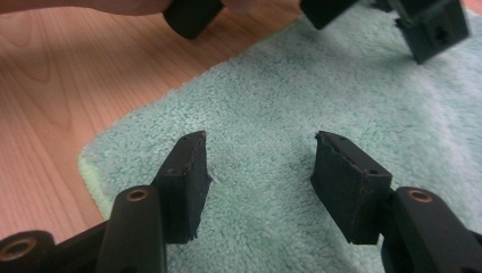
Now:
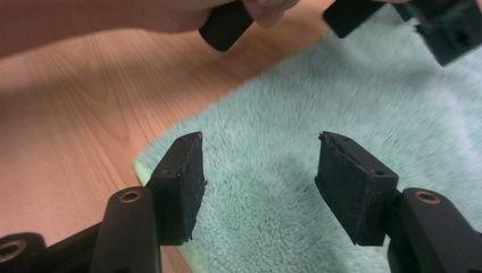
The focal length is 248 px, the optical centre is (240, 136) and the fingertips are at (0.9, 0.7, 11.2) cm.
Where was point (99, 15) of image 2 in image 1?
out of view
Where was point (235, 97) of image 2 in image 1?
[199, 83]
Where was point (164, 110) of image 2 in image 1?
[117, 97]
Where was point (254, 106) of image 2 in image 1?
[220, 93]
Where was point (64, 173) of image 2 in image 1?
out of view
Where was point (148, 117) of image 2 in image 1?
[97, 104]
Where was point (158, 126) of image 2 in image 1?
[109, 115]
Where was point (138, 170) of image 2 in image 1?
[81, 165]
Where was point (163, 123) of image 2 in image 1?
[114, 111]
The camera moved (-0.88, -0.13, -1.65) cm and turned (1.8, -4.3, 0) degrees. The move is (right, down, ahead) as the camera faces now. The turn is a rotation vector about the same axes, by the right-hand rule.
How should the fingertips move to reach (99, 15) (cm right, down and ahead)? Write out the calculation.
Same point in image 1: out of view, so can't triangulate
Depth ≈ 11.7 cm
Right of the camera = (x − centre x) × depth ÷ focal length = (99 − 240) × 11.7 ÷ 248 = -6.7 cm
Down from the camera = (y − centre y) × depth ÷ focal length = (15 − 136) × 11.7 ÷ 248 = -5.7 cm
From the fingertips = (right, down, depth) − fingertips = (-6.7, -5.7, 11.7) − (0.9, 0.7, 11.2) = (-7.6, -6.4, 0.5) cm
Between the fingers? no
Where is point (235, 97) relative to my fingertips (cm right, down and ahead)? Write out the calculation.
Same point in image 1: (199, 83)
Lens distortion: small
Without the rotation = (199, 83) rotated by (-1.8, 4.3, 0) degrees = (218, 92)
Disparity in x = 218 − 235 = -17 px
Pixels from centre = 218 − 240 = -22 px
Depth = (focal length × move right − pixels from centre × move ahead) ÷ disparity = (248 × (-0.88) − (-22) × (-1.65)) ÷ (-17) = (-218.24 − 36.3) ÷ (-17) = -254.54 ÷ (-17) = 15.0 cm
Right of the camera = (x − centre x) × depth ÷ focal length = (235 − 240) × 15.0 ÷ 248 = -0.3 cm
Down from the camera = (y − centre y) × depth ÷ focal length = (97 − 136) × 15.0 ÷ 248 = -2.4 cm
From the fingertips = (right, down, depth) − fingertips = (-0.3, -2.4, 15.0) − (0.9, 0.7, 11.2) = (-1.2, -3.1, 3.8) cm
Between the fingers? no
